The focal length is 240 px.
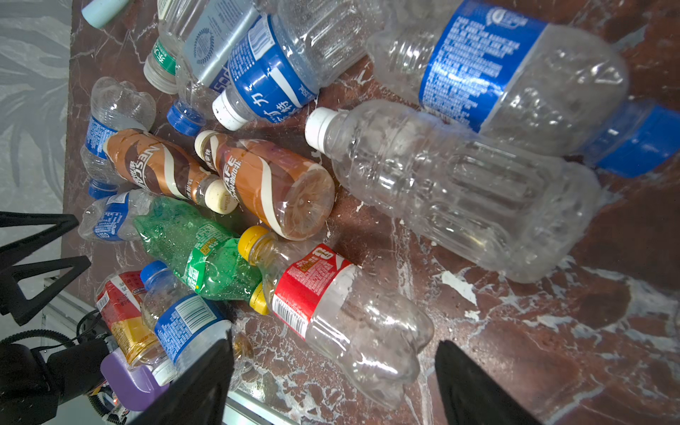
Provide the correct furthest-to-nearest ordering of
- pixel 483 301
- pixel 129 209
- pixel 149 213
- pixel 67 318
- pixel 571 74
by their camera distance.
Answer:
pixel 67 318 > pixel 129 209 > pixel 149 213 > pixel 483 301 > pixel 571 74

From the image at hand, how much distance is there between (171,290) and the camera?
0.808ft

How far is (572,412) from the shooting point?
143mm

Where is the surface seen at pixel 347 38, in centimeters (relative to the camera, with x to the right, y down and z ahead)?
(1.2, -11.9, 17.3)

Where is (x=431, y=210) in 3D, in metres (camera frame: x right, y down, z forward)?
(0.053, -0.002, 0.129)

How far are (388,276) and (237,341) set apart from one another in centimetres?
18.0

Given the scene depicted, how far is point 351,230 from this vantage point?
20.7 cm

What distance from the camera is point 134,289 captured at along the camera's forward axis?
281 millimetres

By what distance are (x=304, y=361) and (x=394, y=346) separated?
124 mm

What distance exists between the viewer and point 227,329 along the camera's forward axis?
0.24 m

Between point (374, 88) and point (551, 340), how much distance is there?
205 mm

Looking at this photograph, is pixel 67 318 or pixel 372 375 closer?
pixel 372 375

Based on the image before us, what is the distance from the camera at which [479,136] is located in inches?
4.80

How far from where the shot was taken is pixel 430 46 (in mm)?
132

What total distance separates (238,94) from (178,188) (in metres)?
0.12

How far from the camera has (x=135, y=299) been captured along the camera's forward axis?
0.28 m

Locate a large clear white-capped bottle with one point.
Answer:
[459, 191]

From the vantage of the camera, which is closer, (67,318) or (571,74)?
(571,74)
